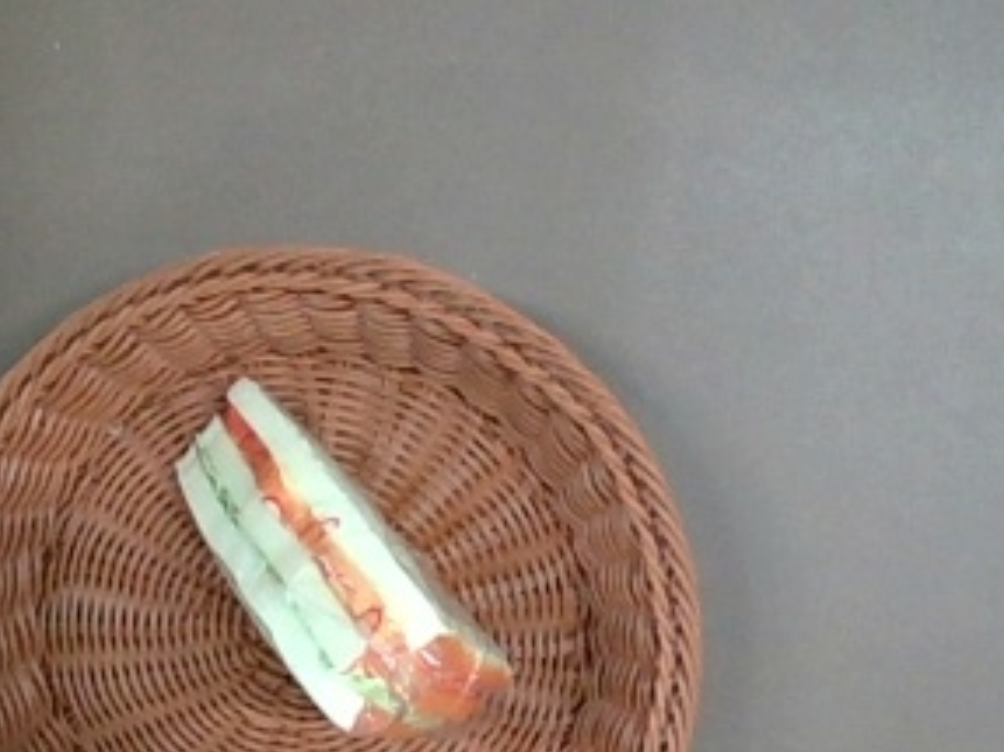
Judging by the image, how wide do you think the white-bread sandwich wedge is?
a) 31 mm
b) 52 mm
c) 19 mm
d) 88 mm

b

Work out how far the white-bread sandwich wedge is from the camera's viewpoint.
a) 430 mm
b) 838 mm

a

